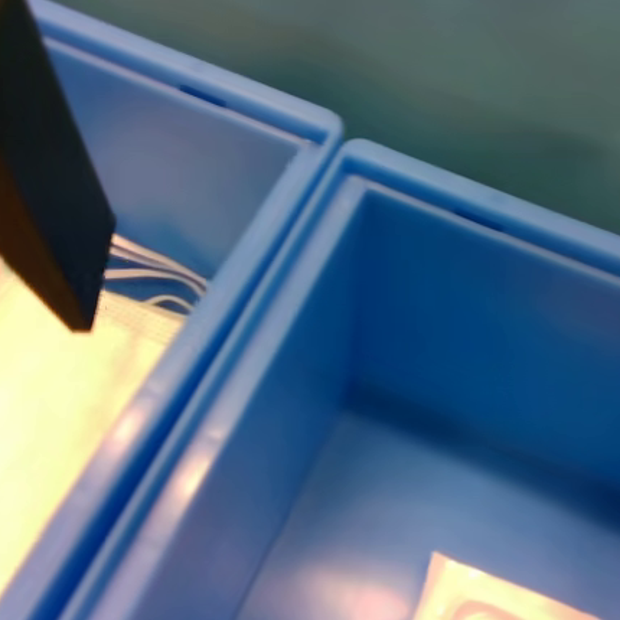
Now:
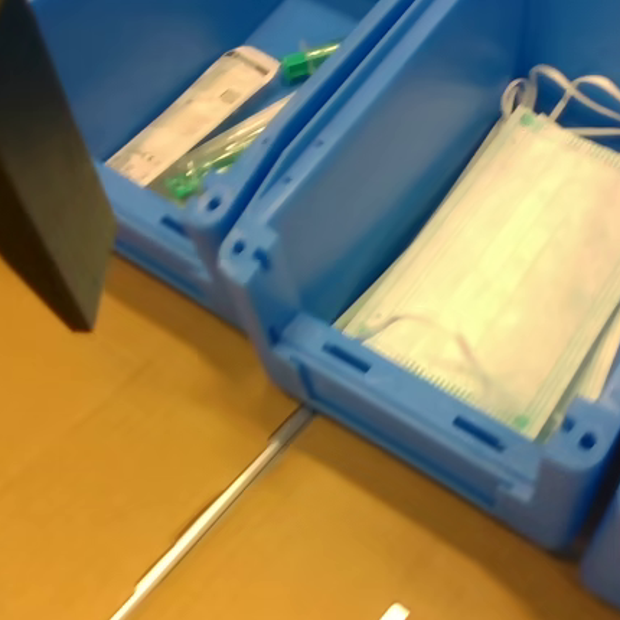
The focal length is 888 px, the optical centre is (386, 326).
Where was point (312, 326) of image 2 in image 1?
out of view
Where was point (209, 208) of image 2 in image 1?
out of view
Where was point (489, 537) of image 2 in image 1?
out of view
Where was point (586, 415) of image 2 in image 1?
out of view
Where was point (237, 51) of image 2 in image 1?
out of view
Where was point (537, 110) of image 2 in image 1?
hidden
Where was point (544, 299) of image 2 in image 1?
out of view
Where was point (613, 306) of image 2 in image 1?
hidden
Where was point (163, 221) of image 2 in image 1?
out of view
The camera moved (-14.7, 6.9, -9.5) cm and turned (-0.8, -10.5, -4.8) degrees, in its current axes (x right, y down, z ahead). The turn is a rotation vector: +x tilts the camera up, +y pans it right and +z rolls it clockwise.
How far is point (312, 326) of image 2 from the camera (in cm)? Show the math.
In image 1: out of view, so can't triangulate
Estimated depth ≈ 35.3 cm
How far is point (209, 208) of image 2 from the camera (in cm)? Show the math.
In image 1: out of view, so can't triangulate
Estimated depth ≈ 32.7 cm
